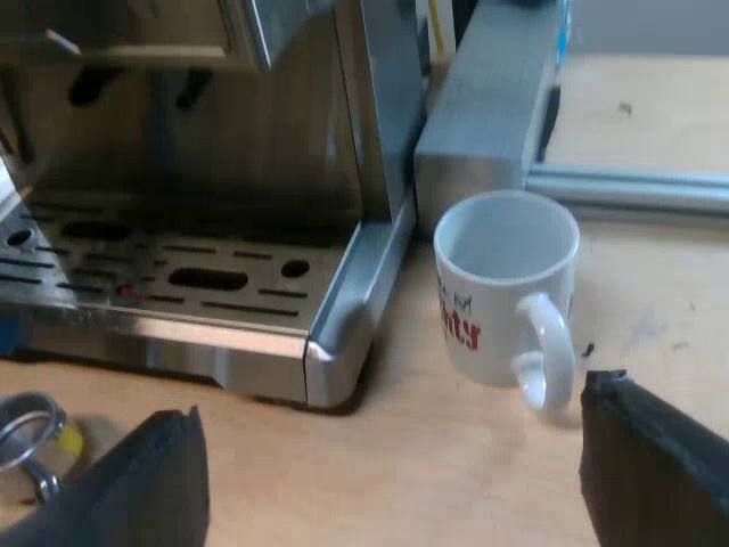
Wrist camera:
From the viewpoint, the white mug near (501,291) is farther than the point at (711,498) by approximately 29.6 cm.
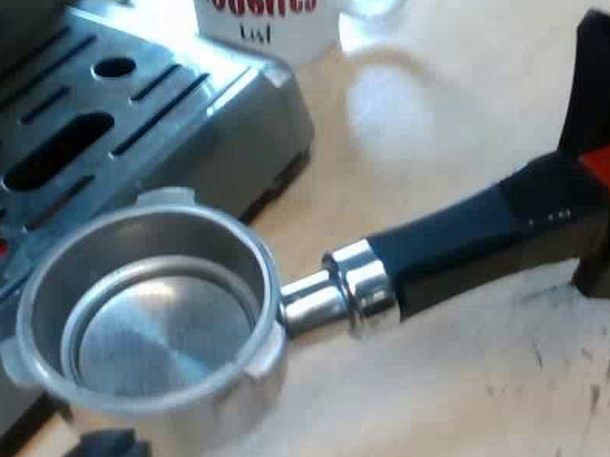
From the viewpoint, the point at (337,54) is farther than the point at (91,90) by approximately 11.8 cm.
